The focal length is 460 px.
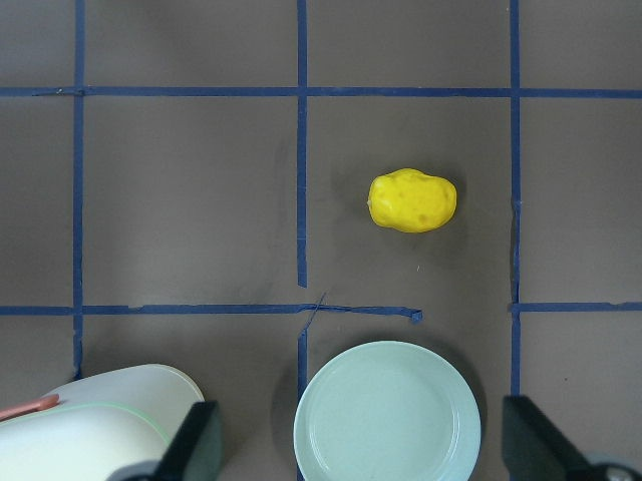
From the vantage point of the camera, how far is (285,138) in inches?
19.91

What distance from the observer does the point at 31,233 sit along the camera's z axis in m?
0.501

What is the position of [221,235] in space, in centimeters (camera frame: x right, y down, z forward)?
(-11.5, -0.2, 50.6)

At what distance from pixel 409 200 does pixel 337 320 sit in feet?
0.509

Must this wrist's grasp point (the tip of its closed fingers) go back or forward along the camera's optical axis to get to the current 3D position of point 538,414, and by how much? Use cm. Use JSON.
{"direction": "back", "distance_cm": 2.7}

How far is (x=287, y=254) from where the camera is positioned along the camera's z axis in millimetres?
508

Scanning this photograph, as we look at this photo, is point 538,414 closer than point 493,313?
Yes

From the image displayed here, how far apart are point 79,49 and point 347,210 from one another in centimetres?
33.8

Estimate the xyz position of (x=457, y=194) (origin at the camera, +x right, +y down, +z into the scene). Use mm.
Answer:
(144, -47, 511)

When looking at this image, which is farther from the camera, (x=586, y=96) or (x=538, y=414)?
(x=586, y=96)

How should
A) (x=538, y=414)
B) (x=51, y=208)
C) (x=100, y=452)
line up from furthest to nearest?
(x=51, y=208), (x=100, y=452), (x=538, y=414)

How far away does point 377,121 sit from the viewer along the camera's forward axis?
19.98 inches

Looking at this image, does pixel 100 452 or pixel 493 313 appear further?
pixel 493 313

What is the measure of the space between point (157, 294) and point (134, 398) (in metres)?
0.146

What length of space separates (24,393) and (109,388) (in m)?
0.181

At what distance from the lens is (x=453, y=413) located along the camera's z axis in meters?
0.502

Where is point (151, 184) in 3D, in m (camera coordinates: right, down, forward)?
(-0.190, -0.057, 0.503)

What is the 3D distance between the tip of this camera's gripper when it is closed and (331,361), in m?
0.338

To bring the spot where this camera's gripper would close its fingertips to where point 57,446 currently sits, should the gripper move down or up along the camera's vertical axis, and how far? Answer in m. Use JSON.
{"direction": "down", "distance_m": 0.091}

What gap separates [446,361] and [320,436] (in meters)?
0.160

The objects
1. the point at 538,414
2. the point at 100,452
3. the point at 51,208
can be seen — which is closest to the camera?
the point at 538,414

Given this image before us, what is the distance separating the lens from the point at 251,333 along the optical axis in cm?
50.8

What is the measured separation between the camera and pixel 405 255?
1.675 ft

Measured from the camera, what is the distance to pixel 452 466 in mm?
501

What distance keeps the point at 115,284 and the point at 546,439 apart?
480 millimetres

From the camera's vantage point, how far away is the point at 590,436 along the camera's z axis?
51.7 centimetres

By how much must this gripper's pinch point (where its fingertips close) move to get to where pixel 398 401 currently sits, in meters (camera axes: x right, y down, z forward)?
(0.067, 0.118, 0.344)
